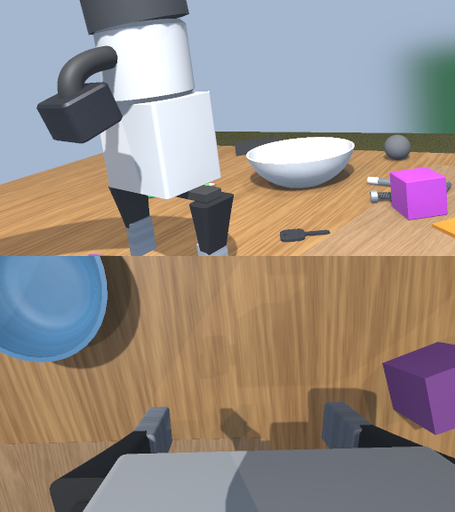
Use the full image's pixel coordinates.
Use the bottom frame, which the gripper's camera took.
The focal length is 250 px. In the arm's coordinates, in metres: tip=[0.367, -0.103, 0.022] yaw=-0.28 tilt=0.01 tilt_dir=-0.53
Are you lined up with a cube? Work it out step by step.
Cube: at (436, 386)
Spot straight below the gripper: (236, 377)
Offset right in the picture ~ 0.115 m
Offset up in the picture ~ 0.003 m
Picture right, in the arm's axes = (cos(yaw), sin(yaw)) = (cos(-0.28), sin(-0.28)) = (0.961, -0.276)
Picture up, in the arm's axes = (-sin(yaw), cos(yaw)) = (0.276, 0.961)
Move = offset right * picture right + offset up * picture up = 0.115 * (0.961, -0.276) + 0.003 * (0.276, 0.961) = (0.111, -0.029) m
Target = tip + move = (0.367, -0.103) + (0.111, -0.029) = (0.478, -0.132) m
Length of the move = sqrt(0.111**2 + (-0.029)**2) = 0.115 m
Lined up (within 0.02 m)? 0.115 >= 0.02, so no
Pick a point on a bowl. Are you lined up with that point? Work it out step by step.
Bowl: at (29, 275)
Spot straight below the gripper: (236, 377)
Offset right in the picture ~ -0.133 m
Offset up in the picture ~ 0.074 m
Picture right, in the arm's axes = (cos(yaw), sin(yaw)) = (cos(-0.28), sin(-0.28)) = (0.961, -0.276)
Picture up, in the arm's axes = (-sin(yaw), cos(yaw)) = (0.276, 0.961)
Move = offset right * picture right + offset up * picture up = -0.133 * (0.961, -0.276) + 0.074 * (0.276, 0.961) = (-0.107, 0.108) m
Target = tip + move = (0.367, -0.103) + (-0.107, 0.108) = (0.260, 0.005) m
Length of the move = sqrt((-0.107)**2 + 0.108**2) = 0.152 m
Lined up (within 0.02 m)? 0.152 >= 0.02, so no
